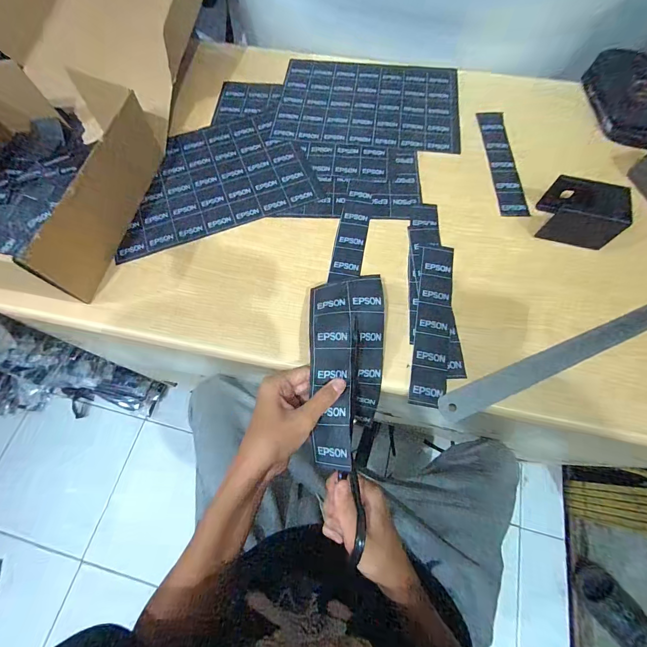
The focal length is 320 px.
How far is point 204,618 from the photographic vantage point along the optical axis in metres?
0.306

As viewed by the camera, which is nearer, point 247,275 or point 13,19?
point 247,275

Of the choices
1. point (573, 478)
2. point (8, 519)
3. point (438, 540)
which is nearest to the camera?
point (438, 540)

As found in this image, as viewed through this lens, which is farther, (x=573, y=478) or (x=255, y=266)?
(x=573, y=478)

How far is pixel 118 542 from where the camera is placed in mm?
1001

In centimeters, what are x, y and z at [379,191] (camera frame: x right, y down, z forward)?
(8.0, -18.9, 46.1)

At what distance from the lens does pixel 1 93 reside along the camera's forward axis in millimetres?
449

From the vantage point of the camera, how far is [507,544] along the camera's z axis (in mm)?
931

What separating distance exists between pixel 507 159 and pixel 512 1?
1.090 ft

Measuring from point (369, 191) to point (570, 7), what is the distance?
1.544ft

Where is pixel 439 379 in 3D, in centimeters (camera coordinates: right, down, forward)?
(12.8, 6.2, 35.7)

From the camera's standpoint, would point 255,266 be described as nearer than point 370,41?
Yes

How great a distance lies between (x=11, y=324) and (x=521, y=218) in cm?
82.8

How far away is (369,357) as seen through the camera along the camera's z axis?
35.1 cm

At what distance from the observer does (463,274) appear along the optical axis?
16.15 inches

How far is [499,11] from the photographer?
57.8cm

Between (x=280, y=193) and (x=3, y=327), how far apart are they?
1.654 ft

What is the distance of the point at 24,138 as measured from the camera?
47.0 centimetres

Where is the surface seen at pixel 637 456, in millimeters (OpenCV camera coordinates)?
(744, 316, 762)

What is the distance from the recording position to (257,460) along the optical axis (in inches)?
11.54

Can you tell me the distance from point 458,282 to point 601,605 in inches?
41.98

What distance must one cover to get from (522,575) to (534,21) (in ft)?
4.213

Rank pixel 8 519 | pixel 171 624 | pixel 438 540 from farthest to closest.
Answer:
pixel 8 519 > pixel 438 540 > pixel 171 624
